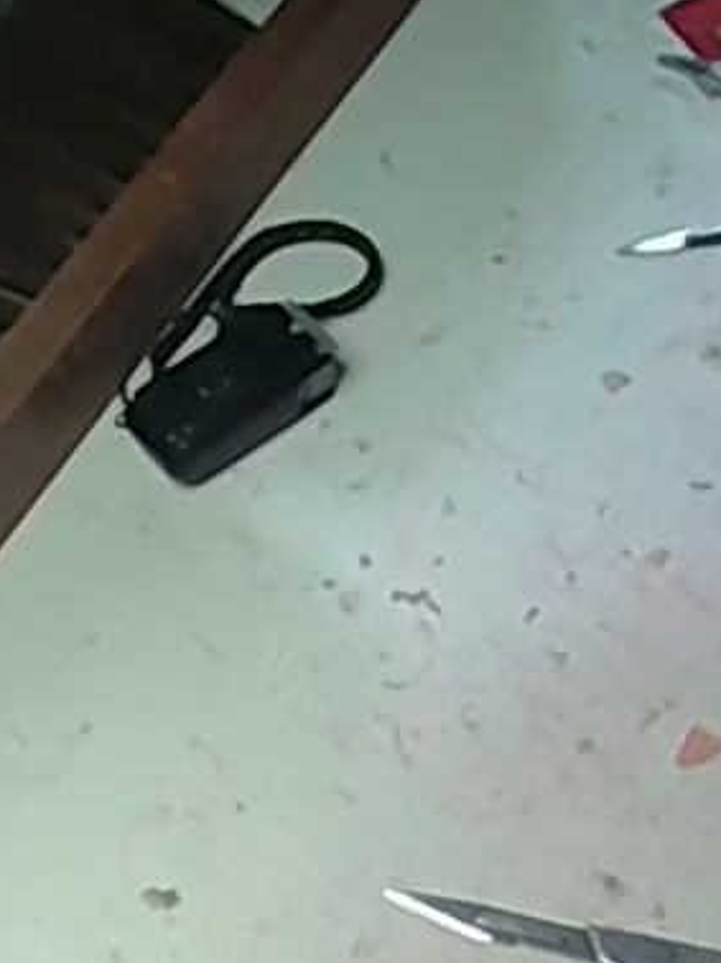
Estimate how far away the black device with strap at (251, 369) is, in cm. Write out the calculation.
Endpoints: (367, 236), (154, 463)
Real size ≈ 7.0 cm
Size in pixels = √((367 - 154)² + (463 - 236)²) = 311 px
Focal length ≈ 1500 px
Distance from the camera = focal length × real size / size in pixels = 1500 × 7.0 / 311 = 33.8 cm
